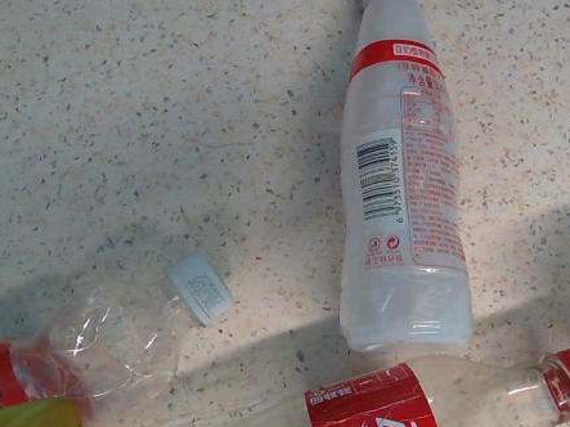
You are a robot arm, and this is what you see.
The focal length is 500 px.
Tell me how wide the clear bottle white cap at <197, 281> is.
17 mm wide.
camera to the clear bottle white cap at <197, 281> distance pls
212 mm from the camera.
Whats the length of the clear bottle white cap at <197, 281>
About 29 mm.
